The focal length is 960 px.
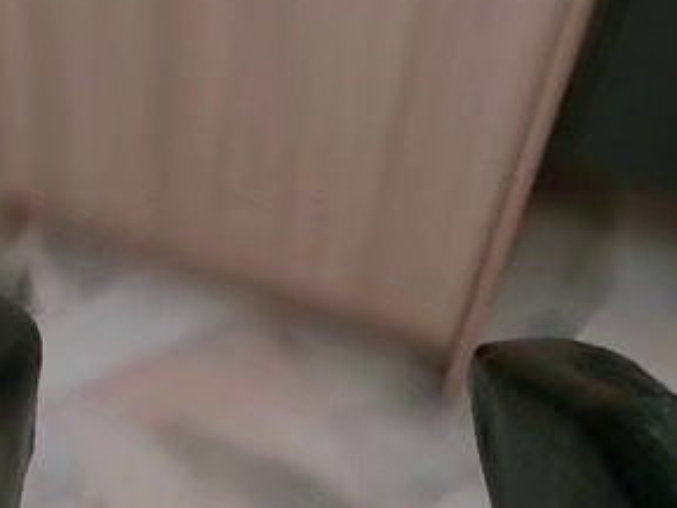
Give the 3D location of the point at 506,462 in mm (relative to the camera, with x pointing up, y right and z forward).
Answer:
(-21, 16, 98)

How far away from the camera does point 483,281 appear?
923 millimetres

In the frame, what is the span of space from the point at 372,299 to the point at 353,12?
0.304 meters

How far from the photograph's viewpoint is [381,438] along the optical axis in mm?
984

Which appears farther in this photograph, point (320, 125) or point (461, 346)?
point (461, 346)

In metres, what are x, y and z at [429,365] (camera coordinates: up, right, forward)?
(-0.124, 0.096, 1.072)

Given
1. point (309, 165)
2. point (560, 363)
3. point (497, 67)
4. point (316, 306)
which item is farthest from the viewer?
point (316, 306)

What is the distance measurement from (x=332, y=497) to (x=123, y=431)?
0.715 feet

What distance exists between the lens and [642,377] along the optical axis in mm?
87

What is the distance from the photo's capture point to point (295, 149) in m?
0.897

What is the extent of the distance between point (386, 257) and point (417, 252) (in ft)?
0.106

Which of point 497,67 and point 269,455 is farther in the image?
point 269,455

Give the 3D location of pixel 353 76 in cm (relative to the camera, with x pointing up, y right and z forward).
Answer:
(15.0, 1.0, 83.4)

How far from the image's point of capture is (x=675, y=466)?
0.074 m

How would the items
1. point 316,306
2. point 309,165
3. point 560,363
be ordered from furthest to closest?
point 316,306
point 309,165
point 560,363

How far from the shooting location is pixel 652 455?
7.5 cm

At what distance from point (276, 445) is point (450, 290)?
0.755 feet

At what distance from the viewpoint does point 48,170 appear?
1.016 meters

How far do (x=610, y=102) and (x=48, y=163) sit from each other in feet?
1.870

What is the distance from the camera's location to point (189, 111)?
2.986ft

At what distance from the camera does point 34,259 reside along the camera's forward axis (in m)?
1.112

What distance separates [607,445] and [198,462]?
885 mm
